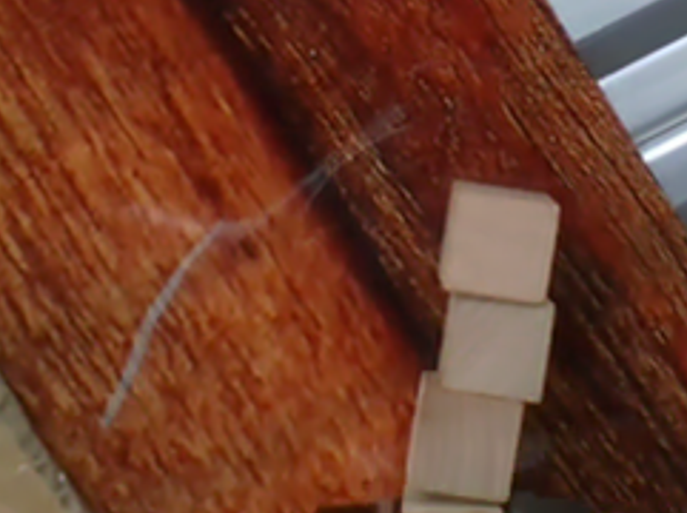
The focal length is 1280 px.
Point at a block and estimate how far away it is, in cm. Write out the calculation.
Position in the image: (500, 218)
Edges: (490, 298), (508, 188)
Size in pixels = sqrt((508 - 490)^2 + (298 - 188)^2) = 111 px
Real size: about 2.1 cm
Depth = focal length * real size / size in pixels = 1280 * 2.1 / 111 = 24.2 cm
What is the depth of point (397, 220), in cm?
26.2
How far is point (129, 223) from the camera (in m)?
0.260
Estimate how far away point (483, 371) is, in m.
0.246
